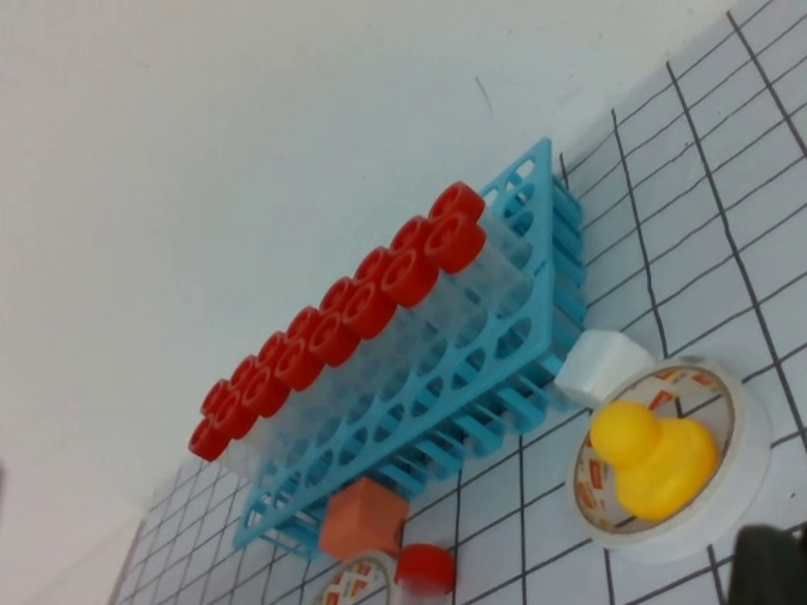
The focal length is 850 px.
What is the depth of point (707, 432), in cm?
32.5
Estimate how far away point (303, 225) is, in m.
0.62
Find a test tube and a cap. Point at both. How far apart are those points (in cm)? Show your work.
Test tube: pixel (458, 247), depth ≈ 37.9 cm
Cap: pixel (411, 276), depth ≈ 38.6 cm
Difference in the image plane ≈ 2.4 cm
Depth difference = 38.6 - 37.9 = 0.7 cm
Distance = sqrt(difference in the image plane^2 + depth difference^2) = sqrt(2.4^2 + 0.7^2) = 2.5 cm
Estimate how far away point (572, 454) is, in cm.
37.5
